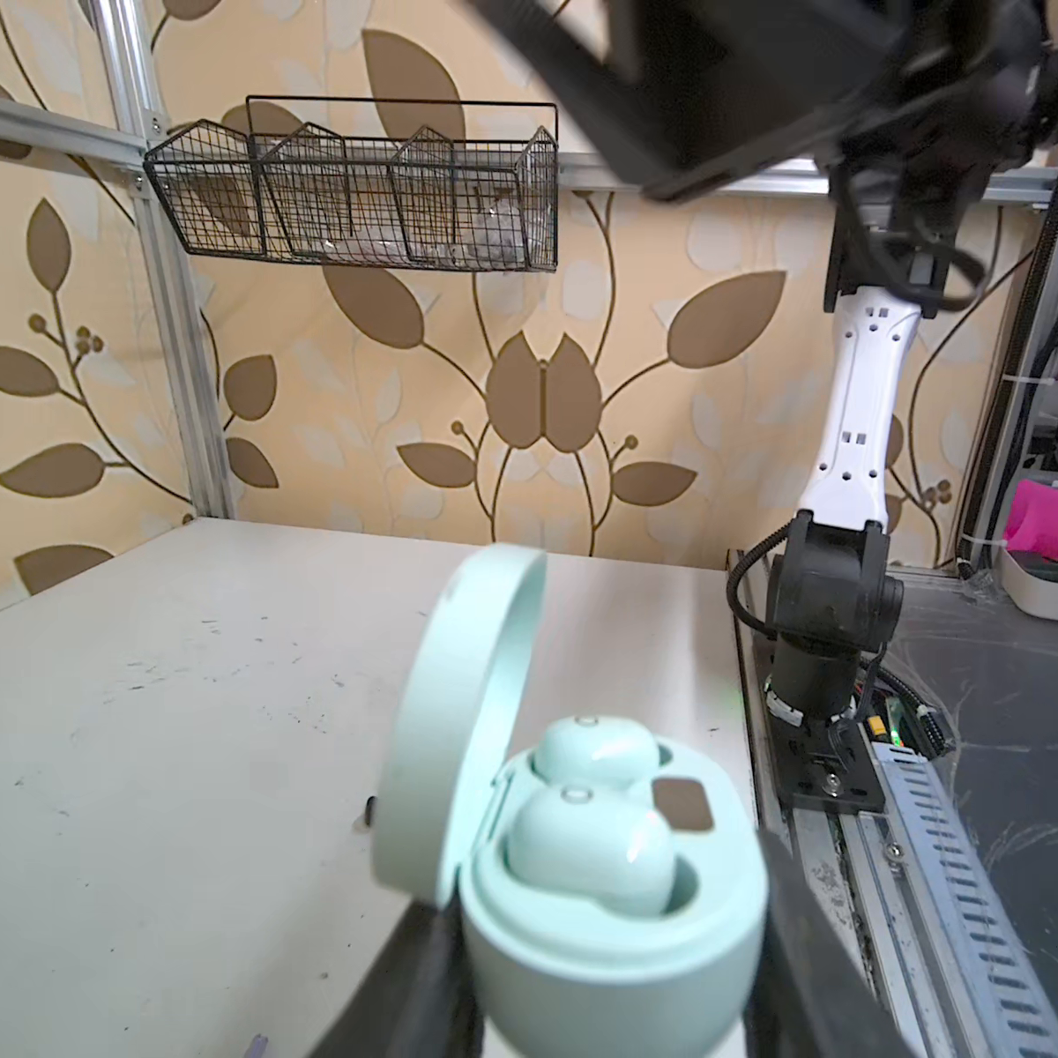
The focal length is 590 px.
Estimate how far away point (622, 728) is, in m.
0.09
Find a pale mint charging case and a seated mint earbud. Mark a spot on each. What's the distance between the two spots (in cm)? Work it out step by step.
Pale mint charging case: pixel (595, 982), depth: about 6.0 cm
Seated mint earbud: pixel (590, 843), depth: about 6.8 cm
Offset in the image plane: about 0.9 cm
Depth offset = 6.8 - 6.0 = 0.8 cm
Distance = sqrt(offset in the image plane^2 + depth offset^2) = sqrt(0.9^2 + 0.8^2) = 1.2 cm
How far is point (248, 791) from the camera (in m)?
0.39
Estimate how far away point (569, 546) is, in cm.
81.2
